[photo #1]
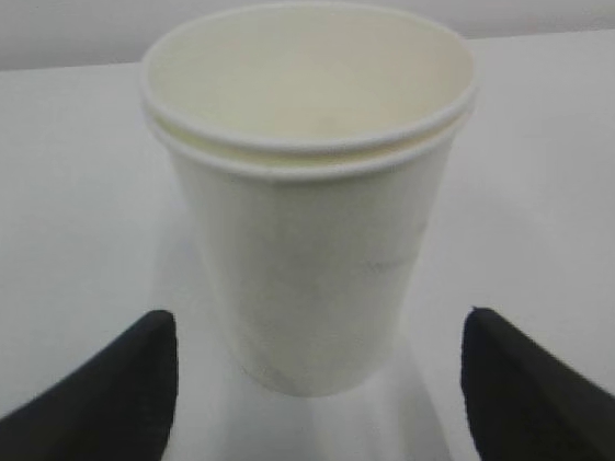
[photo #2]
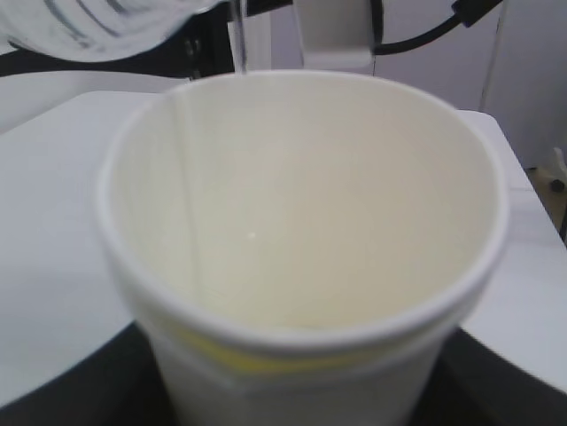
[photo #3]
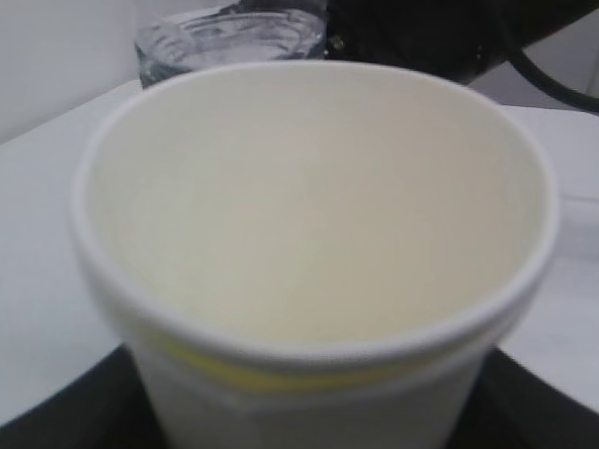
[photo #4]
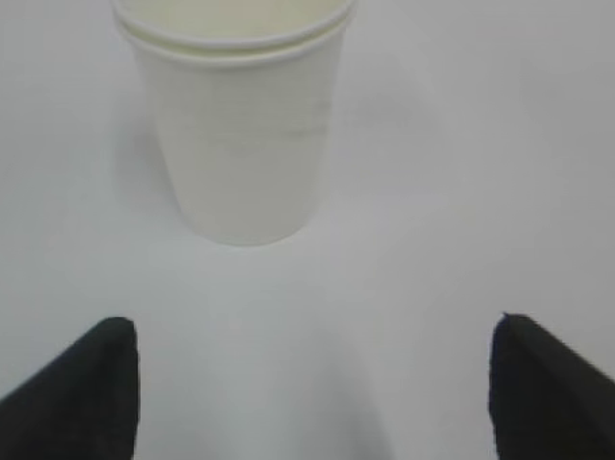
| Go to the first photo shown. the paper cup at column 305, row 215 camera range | 105 millimetres |
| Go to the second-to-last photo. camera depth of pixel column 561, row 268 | 306 millimetres |
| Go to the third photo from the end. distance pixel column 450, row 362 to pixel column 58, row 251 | 312 millimetres |
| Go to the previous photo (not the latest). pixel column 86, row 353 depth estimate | 257 millimetres |
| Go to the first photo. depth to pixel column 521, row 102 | 284 millimetres |
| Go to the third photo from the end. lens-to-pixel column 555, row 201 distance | 1284 millimetres |
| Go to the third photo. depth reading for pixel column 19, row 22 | 503 millimetres |
